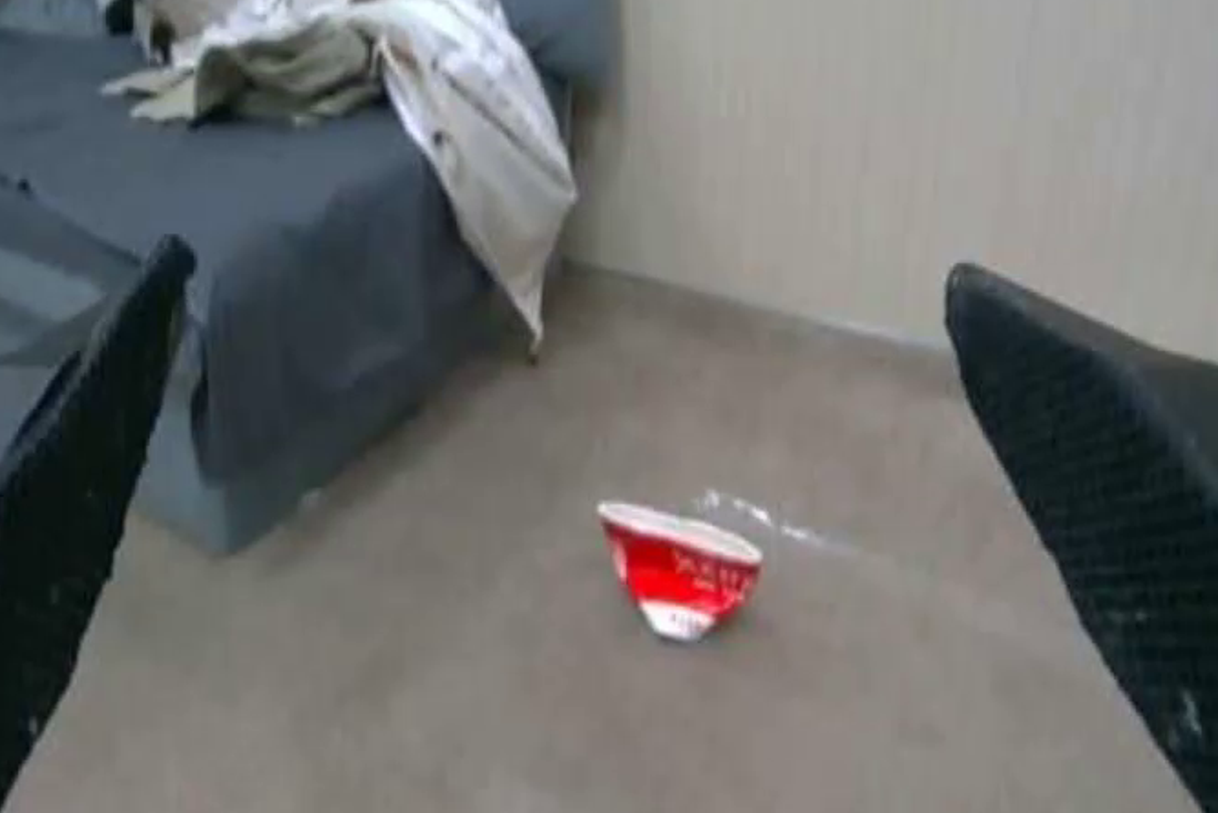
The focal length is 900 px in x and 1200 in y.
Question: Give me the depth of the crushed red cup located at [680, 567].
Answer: Looks like 843 millimeters.

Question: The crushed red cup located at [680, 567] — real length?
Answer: Best guess, 128 millimeters.

